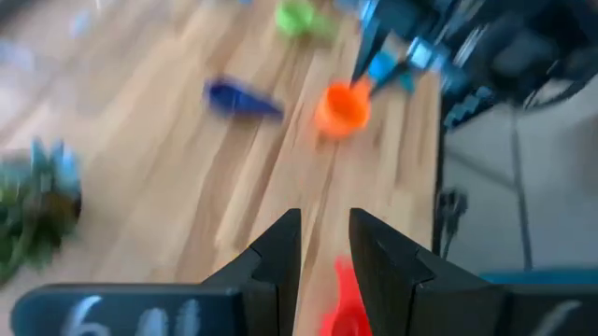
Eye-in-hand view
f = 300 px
Please report the distance between the lens and the point at x=395, y=183. I need it in cm.
About 56.2 cm
Please report the distance between the lens and the point at x=292, y=236. I need it in cm.
About 8.1 cm
Please report the distance between the lens and the point at x=230, y=269. I need it in cm.
About 6.4 cm
Please report the distance between the lens and the point at x=163, y=116. I need it in cm.
About 43.7 cm
Please report the distance between the lens and the point at x=283, y=60. I need it in cm.
About 56.6 cm
Please report the distance between the lens and the point at x=141, y=122. I need it in cm.
About 42.2 cm
Depth of the point at x=70, y=183 from the viewer? I need it in cm.
About 28.4 cm
How far is the point at x=230, y=269 to the point at x=70, y=183? I need it in cm.
About 30.0 cm
